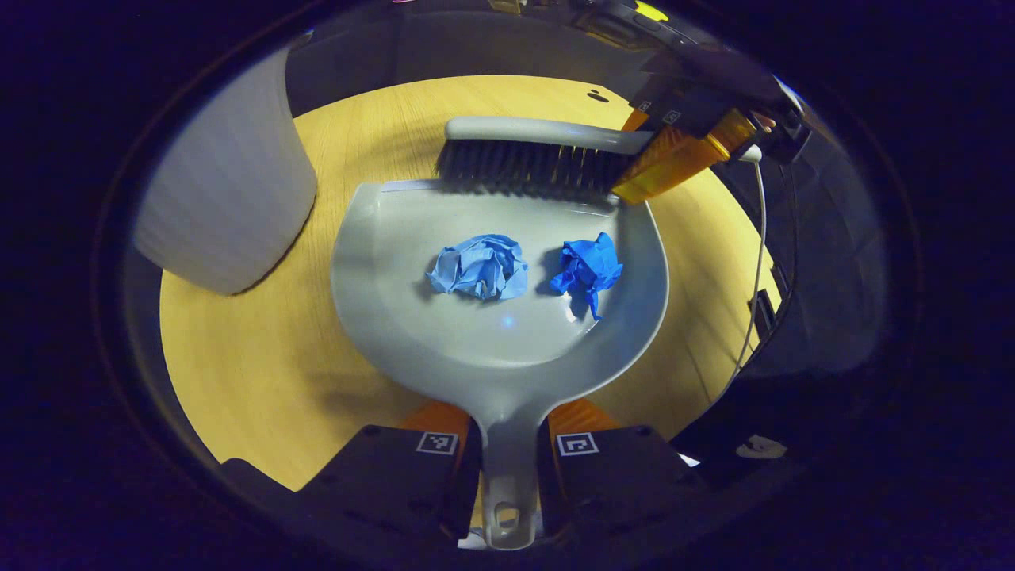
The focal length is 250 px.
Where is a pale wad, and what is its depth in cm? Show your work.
Position in the image: (478, 267)
Opposite edges: (427, 275), (527, 263)
Size in the image = √((527 − 427)² + (275 − 263)²) = 101 px
Physical size ≈ 6.0 cm
Distance = focal length × physical size / size in the image = 250 × 6.0 / 101 = 14.9 cm
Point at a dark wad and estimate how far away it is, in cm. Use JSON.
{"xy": [587, 266], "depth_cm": 14.9}
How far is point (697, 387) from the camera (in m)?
0.172
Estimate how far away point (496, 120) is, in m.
0.120
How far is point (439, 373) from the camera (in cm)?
12.7
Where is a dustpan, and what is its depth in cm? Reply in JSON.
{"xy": [499, 334], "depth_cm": 15.0}
